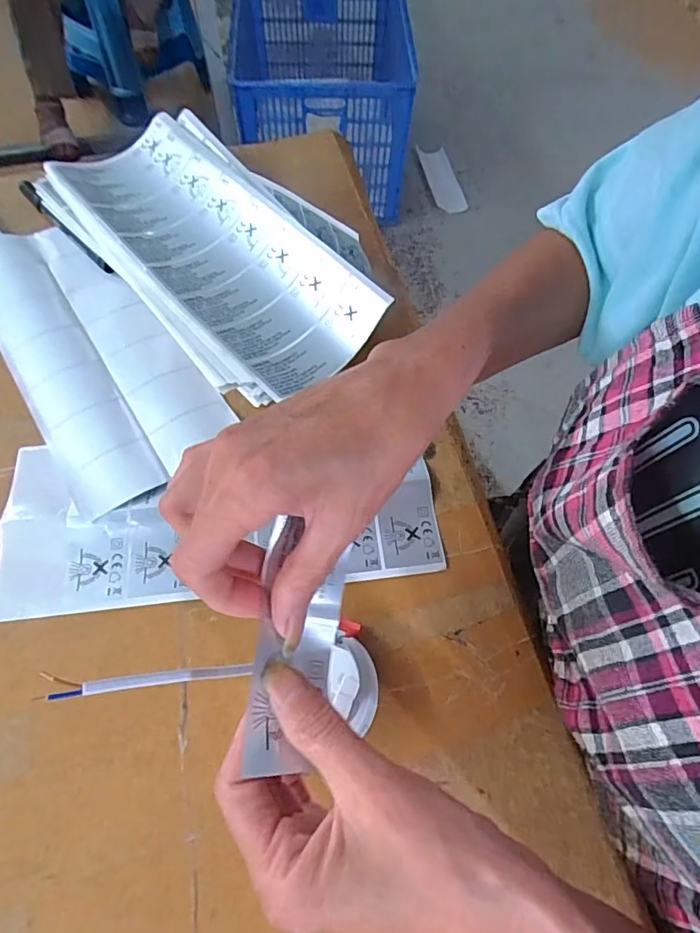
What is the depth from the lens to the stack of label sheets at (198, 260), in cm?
42.9
